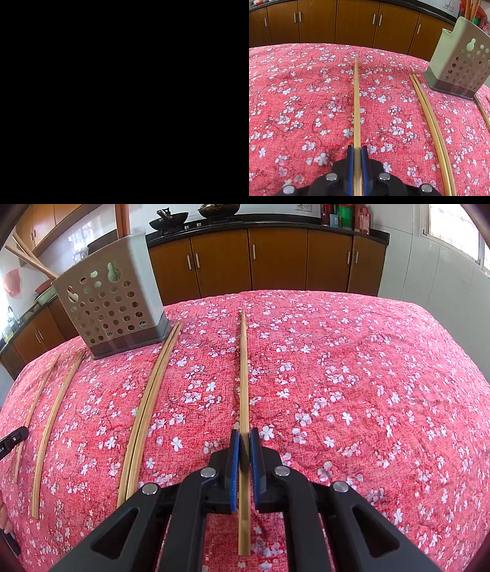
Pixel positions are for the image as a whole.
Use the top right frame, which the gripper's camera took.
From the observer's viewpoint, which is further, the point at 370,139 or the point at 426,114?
the point at 426,114

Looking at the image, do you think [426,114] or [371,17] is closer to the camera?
[426,114]

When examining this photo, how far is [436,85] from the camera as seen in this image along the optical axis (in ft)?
0.754

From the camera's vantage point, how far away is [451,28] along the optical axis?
1121mm

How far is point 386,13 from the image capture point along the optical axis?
1.088 metres

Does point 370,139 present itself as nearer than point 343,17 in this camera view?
Yes

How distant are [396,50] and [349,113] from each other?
1.344 metres

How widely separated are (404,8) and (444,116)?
1.237m

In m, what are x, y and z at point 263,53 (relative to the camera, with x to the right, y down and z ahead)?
(-0.237, -0.115, 0.237)

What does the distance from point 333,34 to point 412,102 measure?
50.13 inches

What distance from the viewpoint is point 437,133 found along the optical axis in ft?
0.503

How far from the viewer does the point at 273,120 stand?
12.6 cm

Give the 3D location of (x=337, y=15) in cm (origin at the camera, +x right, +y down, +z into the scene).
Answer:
(-26.7, -78.0, 108.7)

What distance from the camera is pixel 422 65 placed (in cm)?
29.1

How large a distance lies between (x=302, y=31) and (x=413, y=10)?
1083mm

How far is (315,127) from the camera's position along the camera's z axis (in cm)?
13.3

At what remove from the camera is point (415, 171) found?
117 millimetres
